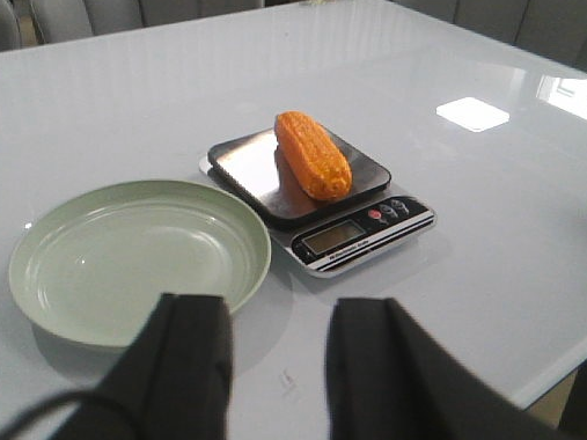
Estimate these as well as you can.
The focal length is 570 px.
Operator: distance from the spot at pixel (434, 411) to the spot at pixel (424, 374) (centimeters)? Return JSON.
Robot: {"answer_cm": 0.8}
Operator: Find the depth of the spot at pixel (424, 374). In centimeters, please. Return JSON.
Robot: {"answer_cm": 8.3}
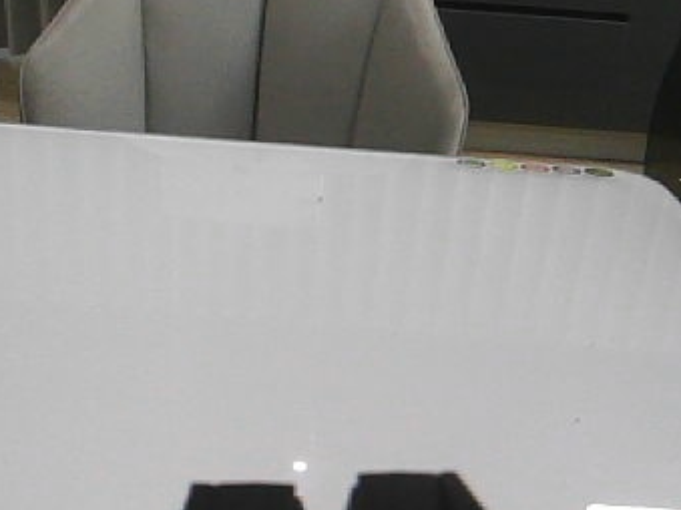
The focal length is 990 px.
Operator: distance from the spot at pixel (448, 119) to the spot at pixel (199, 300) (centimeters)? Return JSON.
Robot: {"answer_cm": 50.8}
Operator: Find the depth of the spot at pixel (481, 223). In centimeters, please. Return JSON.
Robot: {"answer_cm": 73.7}
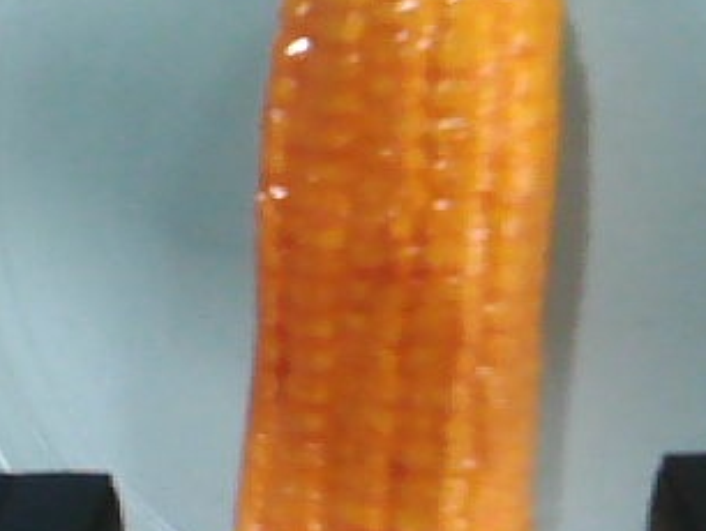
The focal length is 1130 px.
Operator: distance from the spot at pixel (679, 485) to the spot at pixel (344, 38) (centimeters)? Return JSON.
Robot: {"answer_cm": 7.0}
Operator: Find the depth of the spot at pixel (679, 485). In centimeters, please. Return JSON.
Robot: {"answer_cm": 11.3}
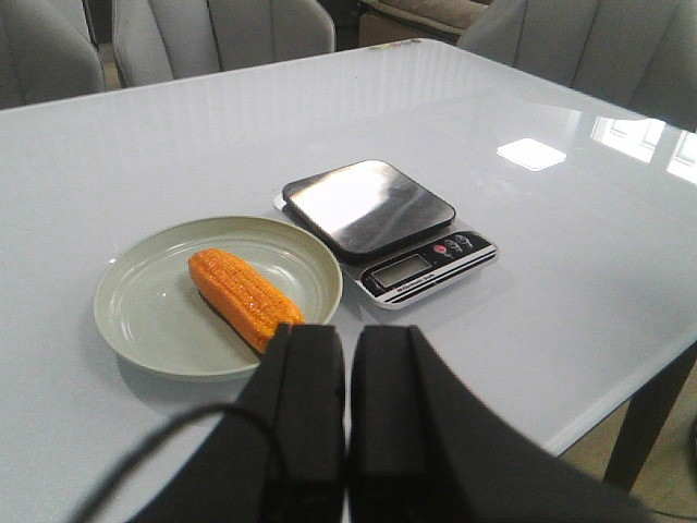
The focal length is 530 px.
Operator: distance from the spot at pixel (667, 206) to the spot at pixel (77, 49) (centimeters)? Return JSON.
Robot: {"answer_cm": 96.3}
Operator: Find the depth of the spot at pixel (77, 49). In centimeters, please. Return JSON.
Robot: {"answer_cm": 95.9}
